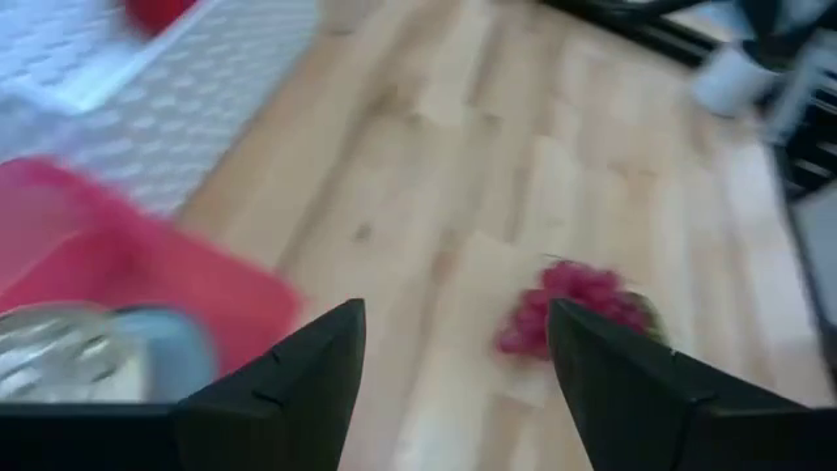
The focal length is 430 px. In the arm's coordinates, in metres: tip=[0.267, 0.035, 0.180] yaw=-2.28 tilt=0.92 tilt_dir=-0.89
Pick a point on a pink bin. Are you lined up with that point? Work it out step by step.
Pink bin: pixel (88, 250)
Going straight down, the gripper lands at: (367, 424)
Offset right in the picture ≈ -0.196 m
Offset up in the picture ≈ 0.099 m
Picture right, in the arm's axes = (cos(yaw), sin(yaw)) = (cos(-2.28), sin(-2.28)) = (-0.651, -0.759)
Picture up, in the arm's axes = (-sin(yaw), cos(yaw)) = (0.759, -0.651)
Move = offset right × picture right + offset up × picture up = -0.196 × (-0.651, -0.759) + 0.099 × (0.759, -0.651) = (0.203, 0.084) m
Goal = tip + move = (0.267, 0.035) + (0.203, 0.084) = (0.470, 0.119) m
Distance to move = √(0.203² + 0.084²) = 0.220 m
Lined up (within 0.02 m)? 0.220 ≥ 0.02, so no
